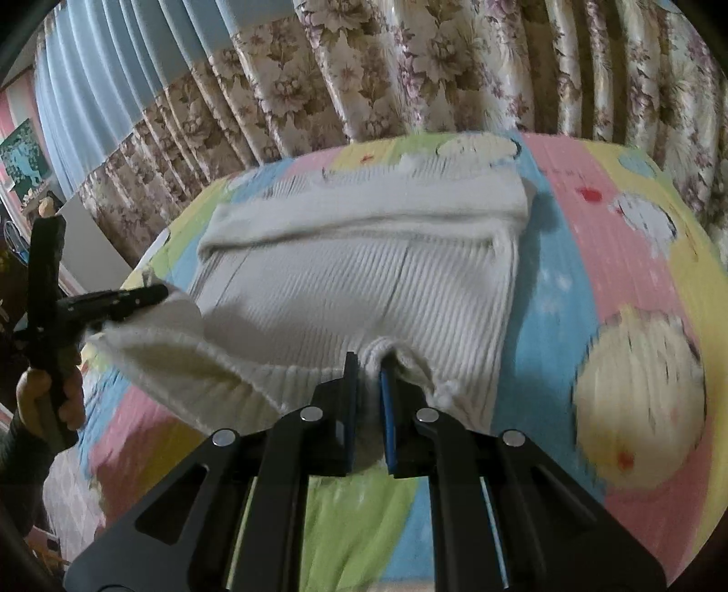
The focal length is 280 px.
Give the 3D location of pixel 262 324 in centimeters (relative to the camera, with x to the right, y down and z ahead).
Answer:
(-9.1, 2.9, 23.8)

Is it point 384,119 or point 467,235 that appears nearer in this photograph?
point 467,235

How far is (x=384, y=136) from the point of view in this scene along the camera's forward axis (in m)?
0.719

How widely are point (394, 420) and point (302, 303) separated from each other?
0.180m

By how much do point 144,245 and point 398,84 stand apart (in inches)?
66.04

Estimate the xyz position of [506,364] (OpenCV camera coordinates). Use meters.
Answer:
(0.092, 0.048, 0.162)

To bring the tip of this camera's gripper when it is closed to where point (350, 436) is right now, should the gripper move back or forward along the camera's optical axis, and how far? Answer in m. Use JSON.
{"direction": "back", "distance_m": 0.058}

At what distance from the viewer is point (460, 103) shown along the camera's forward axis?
0.561m

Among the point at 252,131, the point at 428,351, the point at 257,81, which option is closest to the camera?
the point at 428,351

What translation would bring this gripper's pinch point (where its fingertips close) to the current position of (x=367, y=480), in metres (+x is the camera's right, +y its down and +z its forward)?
(0.001, 0.073, 0.007)

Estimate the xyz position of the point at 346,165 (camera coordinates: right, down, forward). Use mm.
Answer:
(-31, -217, 452)

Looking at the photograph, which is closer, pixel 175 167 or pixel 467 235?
pixel 467 235

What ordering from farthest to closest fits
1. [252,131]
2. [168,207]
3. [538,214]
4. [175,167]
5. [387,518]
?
1. [168,207]
2. [175,167]
3. [252,131]
4. [538,214]
5. [387,518]

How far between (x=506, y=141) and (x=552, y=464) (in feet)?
1.569

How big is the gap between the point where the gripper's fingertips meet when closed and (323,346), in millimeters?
82

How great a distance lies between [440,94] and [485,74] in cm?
13.1

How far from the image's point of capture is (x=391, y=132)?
0.716 metres

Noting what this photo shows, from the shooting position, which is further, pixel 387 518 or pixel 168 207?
pixel 168 207

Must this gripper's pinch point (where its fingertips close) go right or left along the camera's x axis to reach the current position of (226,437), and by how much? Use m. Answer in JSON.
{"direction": "left", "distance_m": 0.039}

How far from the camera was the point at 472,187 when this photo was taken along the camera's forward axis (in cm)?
25.0

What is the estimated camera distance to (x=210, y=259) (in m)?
0.345

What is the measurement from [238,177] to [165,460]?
644 mm

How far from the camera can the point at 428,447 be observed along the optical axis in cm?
6.8

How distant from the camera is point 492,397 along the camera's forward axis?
0.484 ft

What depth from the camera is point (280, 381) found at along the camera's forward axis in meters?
0.145

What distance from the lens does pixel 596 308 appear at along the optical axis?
16.1cm

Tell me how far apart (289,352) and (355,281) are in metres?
0.082
